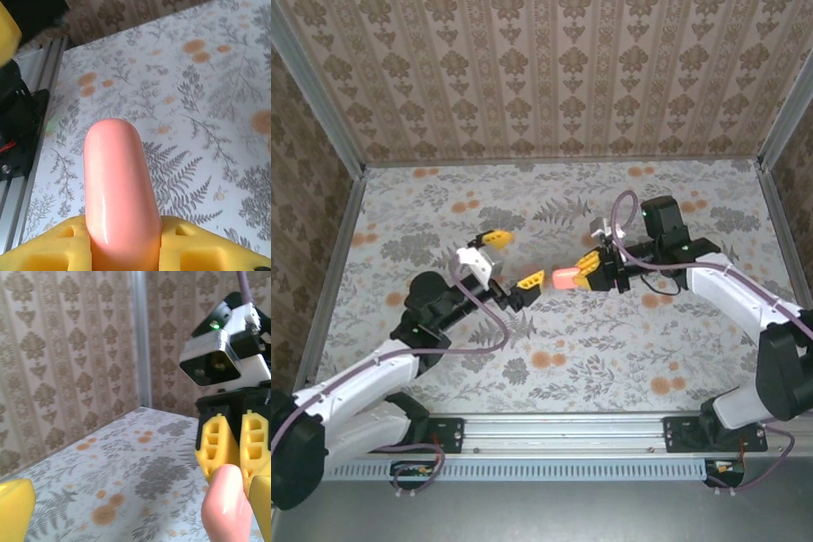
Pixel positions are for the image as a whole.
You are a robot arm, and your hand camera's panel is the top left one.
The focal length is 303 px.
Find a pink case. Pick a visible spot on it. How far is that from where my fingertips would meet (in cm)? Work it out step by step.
Where the fingertips would meet: at (124, 234), depth ≈ 9.3 cm
Pink case: at (117, 189), depth ≈ 8.3 cm
Ahead = object depth - fingertip depth = 8.3 - 9.3 = -1.0 cm
Right of the fingertips ≈ -0.2 cm
Down from the fingertips ≈ -1.6 cm
Total distance = √(ahead² + right² + down²) = √((-1.0)² + (-0.2)² + (-1.6)²) = 1.9 cm
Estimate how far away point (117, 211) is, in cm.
7.8
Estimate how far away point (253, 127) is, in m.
0.363
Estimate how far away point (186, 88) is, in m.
0.456
